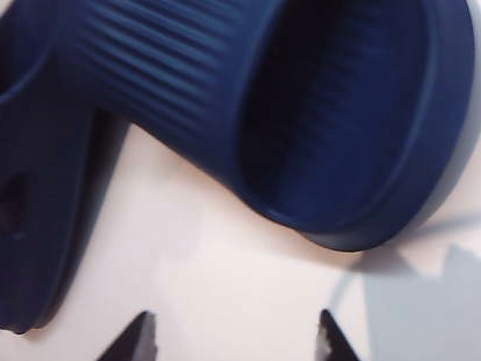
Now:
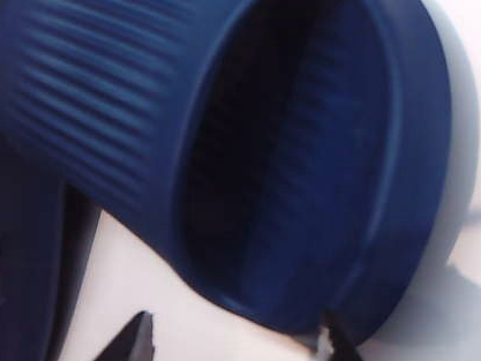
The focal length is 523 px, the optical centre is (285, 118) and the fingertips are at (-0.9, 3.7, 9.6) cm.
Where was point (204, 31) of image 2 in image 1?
out of view
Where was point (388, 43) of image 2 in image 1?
[427, 0]
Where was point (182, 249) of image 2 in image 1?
[237, 166]
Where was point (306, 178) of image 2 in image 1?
[341, 115]
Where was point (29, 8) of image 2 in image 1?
out of view
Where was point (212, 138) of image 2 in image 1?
[265, 77]
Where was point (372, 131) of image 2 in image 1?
[406, 76]
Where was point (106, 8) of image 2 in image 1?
out of view
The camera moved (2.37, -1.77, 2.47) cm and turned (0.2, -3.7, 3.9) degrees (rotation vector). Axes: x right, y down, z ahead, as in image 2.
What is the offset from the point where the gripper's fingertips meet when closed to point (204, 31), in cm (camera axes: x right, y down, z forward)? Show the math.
Same point in image 1: out of view, so can't triangulate
Depth by eye ~ 13.5 cm
Right of the camera = (x - centre x) * depth / focal length = (204 - 285) * 13.5 / 523 = -2.1 cm
Down from the camera = (y - centre y) * depth / focal length = (31 - 118) * 13.5 / 523 = -2.2 cm
From the fingertips = (right, down, depth) - fingertips = (-2.1, -2.2, 13.5) - (-0.9, 3.7, 9.6) = (-1.2, -5.9, 3.9) cm
Would the fingertips close on that exact spot? no
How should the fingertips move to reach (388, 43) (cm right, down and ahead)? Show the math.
Same point in image 1: (427, 0)
Lens distortion: small
With the camera's turn undone = (427, 0) rotated by (-0.2, 3.7, -3.9) degrees = (455, -11)
Disparity in x = 455 - 388 = 67 px
Pixels from centre = 455 - 285 = 170 px
Depth = (focal length * move right - pixels from centre * move ahead) / disparity = (523 * 2.37 - 170 * 2.47) / 67 = (1239.51 - 419.9) / 67 = 819.61 / 67 = 12.2 cm
Right of the camera = (x - centre x) * depth / focal length = (388 - 285) * 12.2 / 523 = 2.4 cm
Down from the camera = (y - centre y) * depth / focal length = (43 - 118) * 12.2 / 523 = -1.7 cm
From the fingertips = (right, down, depth) - fingertips = (2.4, -1.7, 12.2) - (-0.9, 3.7, 9.6) = (3.3, -5.4, 2.6) cm
Would the fingertips close on that exact spot? no
